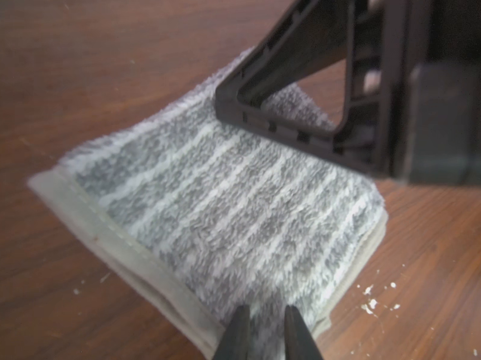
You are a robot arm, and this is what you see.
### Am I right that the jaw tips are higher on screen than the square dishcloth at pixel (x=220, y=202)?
No.

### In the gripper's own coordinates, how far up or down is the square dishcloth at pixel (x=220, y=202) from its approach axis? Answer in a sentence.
The up/down move of the end effector in its own frame that lines it up with the square dishcloth at pixel (x=220, y=202) is 3.3 cm up.

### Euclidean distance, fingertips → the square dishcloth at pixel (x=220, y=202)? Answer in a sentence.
The straight-line distance between the gripper tips and the square dishcloth at pixel (x=220, y=202) is 4.9 cm.

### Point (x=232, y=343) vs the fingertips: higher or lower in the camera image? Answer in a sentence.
In the camera image, point (x=232, y=343) appears lower than the fingertips.

